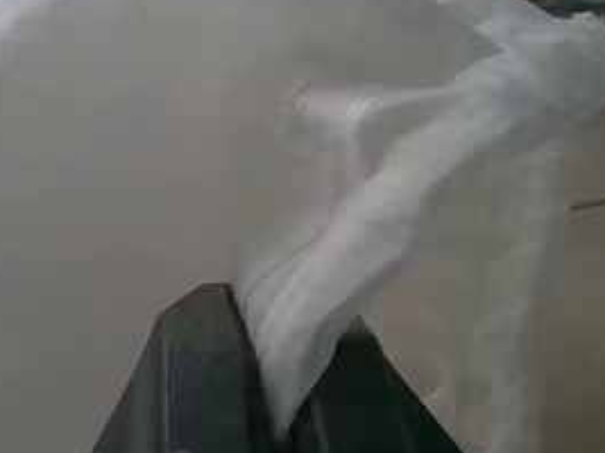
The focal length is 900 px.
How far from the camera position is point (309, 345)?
7.2 centimetres

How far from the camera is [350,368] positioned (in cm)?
7.1

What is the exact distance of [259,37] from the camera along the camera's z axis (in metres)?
0.116

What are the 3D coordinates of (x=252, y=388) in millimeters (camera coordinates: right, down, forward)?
(-4, 13, 70)

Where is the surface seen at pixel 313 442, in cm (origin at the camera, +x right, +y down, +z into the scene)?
(0.1, 1.6, 6.5)

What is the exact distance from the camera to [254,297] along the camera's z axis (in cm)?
7.9

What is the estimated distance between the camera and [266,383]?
0.071m

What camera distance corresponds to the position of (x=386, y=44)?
0.111 metres

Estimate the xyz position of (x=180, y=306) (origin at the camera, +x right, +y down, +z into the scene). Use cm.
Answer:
(-1.1, 0.7, 8.0)

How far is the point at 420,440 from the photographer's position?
6.7cm

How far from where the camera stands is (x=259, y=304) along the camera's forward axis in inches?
3.06

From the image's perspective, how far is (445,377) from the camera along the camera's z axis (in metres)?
0.112
